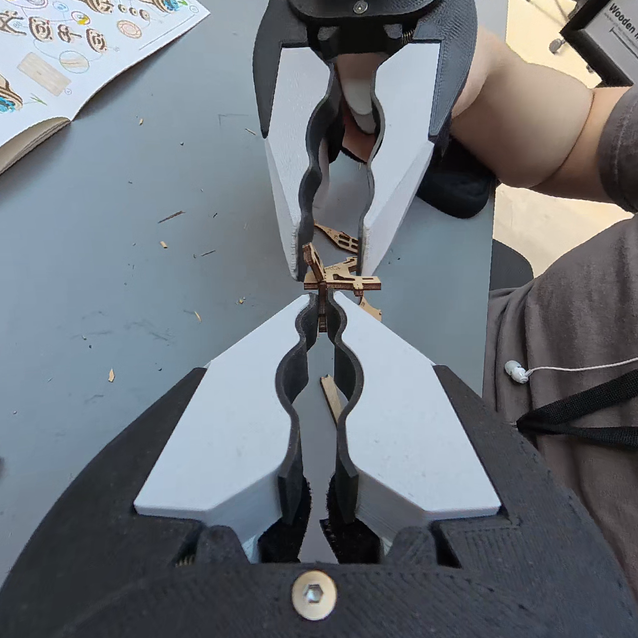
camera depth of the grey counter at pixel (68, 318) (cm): 20.1
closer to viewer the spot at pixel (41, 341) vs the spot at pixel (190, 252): spot at pixel (41, 341)
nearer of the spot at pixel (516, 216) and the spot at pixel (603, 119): spot at pixel (603, 119)
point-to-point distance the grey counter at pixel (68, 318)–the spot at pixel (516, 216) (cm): 186.1
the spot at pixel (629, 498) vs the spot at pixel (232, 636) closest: spot at pixel (232, 636)
